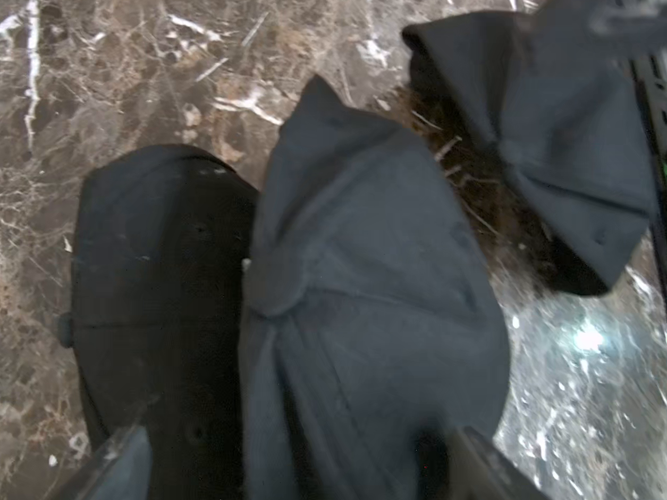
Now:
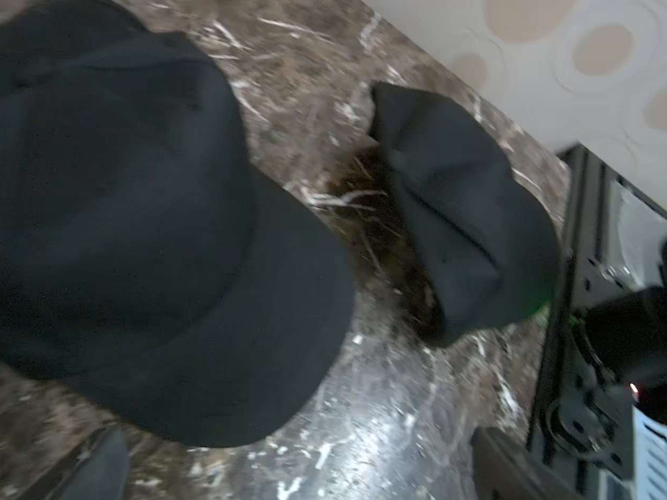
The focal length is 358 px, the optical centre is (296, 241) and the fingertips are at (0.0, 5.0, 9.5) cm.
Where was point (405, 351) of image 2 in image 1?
[553, 303]
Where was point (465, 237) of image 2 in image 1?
[610, 205]
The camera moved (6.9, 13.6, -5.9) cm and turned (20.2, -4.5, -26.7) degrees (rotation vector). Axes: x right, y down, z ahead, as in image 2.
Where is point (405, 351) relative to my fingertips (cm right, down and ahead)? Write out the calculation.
Match in image 1: (553, 303)
Lens distortion: small
Without the rotation = (553, 303) rotated by (-20.2, 4.5, 26.7) degrees = (554, 612)
Disparity in y = 612 - 351 = 261 px
Pixels from centre = 612 - 241 = 371 px
Depth = (focal length * move down - pixels from centre * move ahead) / disparity = (358 * 13.6 - 371 * (-5.9)) / 261 = (4868.8 - (-2188.9)) / 261 = 7057.7 / 261 = 27.0 cm
Right of the camera ≈ 8.2 cm
Down from the camera ≈ 7.8 cm
Offset = (right, down, depth) - fingertips = (8.2, 7.8, 27.0) - (0.0, 5.0, 9.5) = (8.2, 2.8, 17.5) cm
Would the fingertips close on that exact spot? no
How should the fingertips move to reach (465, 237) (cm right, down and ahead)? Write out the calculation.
Match in image 1: (610, 205)
Lens distortion: small
Without the rotation = (610, 205) rotated by (-20.2, 4.5, 26.7) degrees = (649, 516)
Disparity in y = 516 - 237 = 279 px
Pixels from centre = 516 - 241 = 275 px
Depth = (focal length * move down - pixels from centre * move ahead) / disparity = (358 * 13.6 - 275 * (-5.9)) / 279 = (4868.8 - (-1622.5)) / 279 = 6491.3 / 279 = 23.3 cm
Right of the camera = (x - centre x) * depth / focal length = (465 - 296) * 23.3 / 358 = 11.0 cm
Down from the camera = (y - centre y) * depth / focal length = (237 - 241) * 23.3 / 358 = -0.3 cm
Offset = (right, down, depth) - fingertips = (11.0, -0.3, 23.3) - (0.0, 5.0, 9.5) = (11.0, -5.3, 13.8) cm
Would the fingertips close on that exact spot? no
